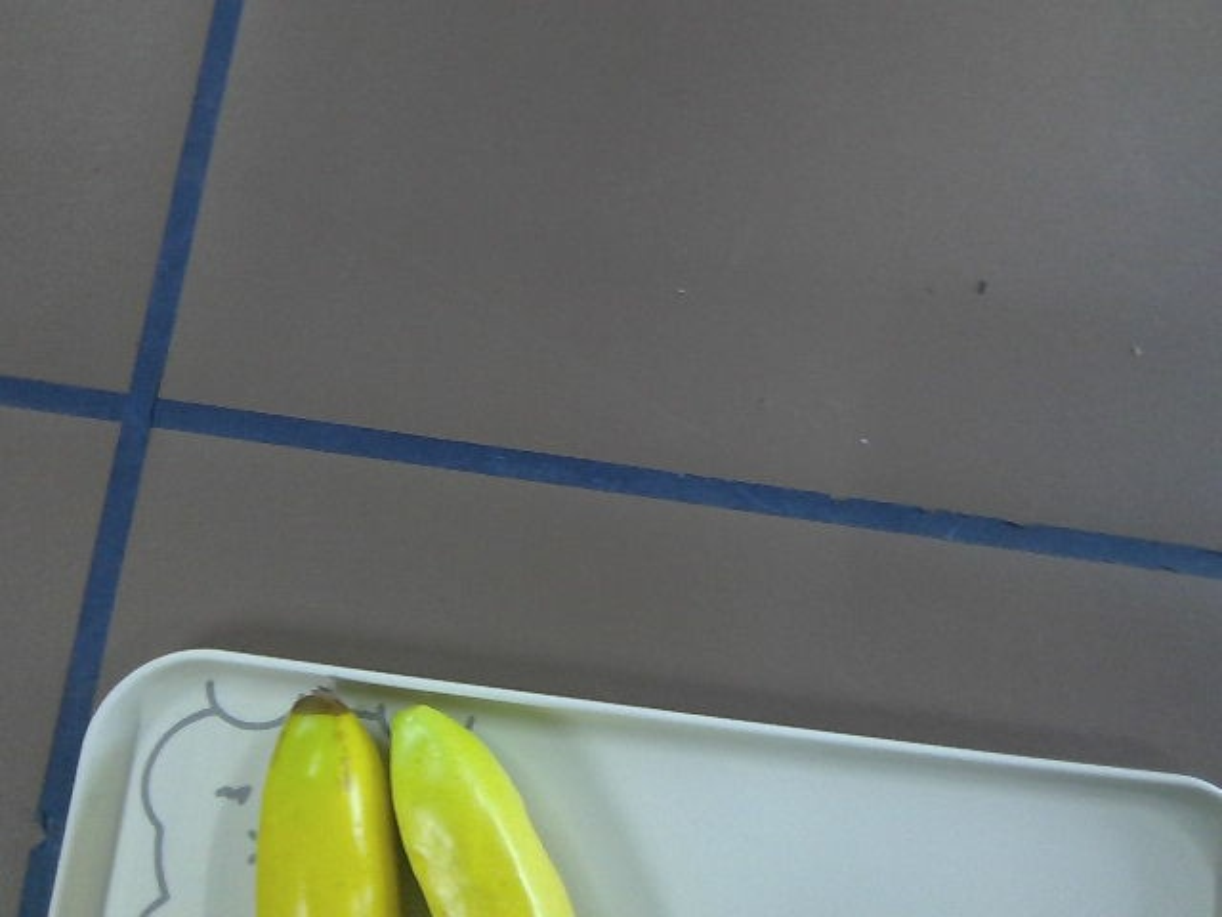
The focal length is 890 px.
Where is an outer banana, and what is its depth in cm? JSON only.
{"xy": [329, 845], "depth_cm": 25.1}
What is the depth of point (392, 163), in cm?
30.9
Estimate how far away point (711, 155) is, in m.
0.315
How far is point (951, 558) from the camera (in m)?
0.304
